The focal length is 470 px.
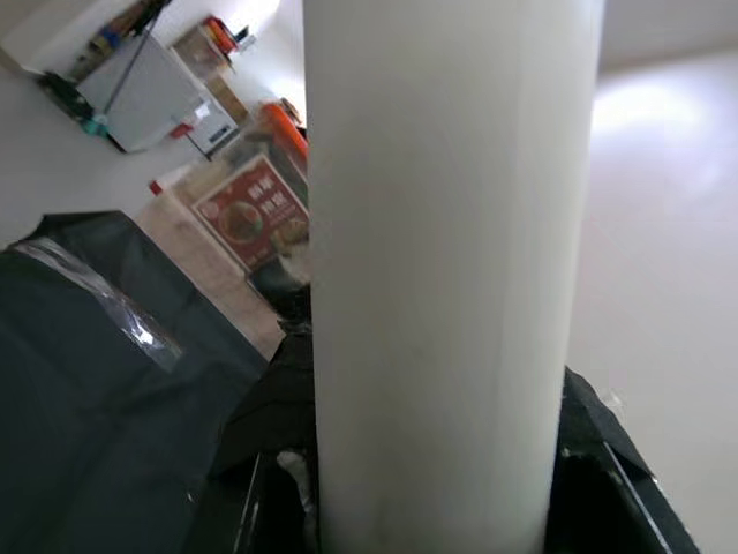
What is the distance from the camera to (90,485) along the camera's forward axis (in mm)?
293

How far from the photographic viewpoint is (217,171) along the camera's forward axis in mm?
984

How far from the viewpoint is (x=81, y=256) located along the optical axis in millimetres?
470

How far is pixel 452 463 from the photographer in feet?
0.175

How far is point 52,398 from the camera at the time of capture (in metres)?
0.315

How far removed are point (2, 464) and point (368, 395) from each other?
29.8cm

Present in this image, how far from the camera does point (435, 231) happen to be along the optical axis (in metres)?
0.051

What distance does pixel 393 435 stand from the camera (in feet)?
0.176

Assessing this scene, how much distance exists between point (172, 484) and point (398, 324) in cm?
37.6

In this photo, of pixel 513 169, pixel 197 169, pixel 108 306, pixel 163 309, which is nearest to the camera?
pixel 513 169

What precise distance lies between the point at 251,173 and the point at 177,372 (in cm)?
60.2

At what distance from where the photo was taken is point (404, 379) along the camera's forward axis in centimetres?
5.3

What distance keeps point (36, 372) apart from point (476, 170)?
36.9 cm

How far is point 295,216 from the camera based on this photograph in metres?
1.028

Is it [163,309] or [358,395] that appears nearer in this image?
[358,395]

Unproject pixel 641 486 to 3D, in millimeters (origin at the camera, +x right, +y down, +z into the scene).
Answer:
(34, 27, 59)

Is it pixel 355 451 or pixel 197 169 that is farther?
pixel 197 169

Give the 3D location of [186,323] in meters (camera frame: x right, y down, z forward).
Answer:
(-0.227, 0.059, 0.573)

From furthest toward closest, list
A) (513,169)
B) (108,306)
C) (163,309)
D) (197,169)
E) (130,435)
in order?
(197,169) → (163,309) → (108,306) → (130,435) → (513,169)

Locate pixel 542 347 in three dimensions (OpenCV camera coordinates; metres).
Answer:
(0.020, 0.009, 0.055)

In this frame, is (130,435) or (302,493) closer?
(302,493)

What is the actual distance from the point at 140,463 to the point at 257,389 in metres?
0.334
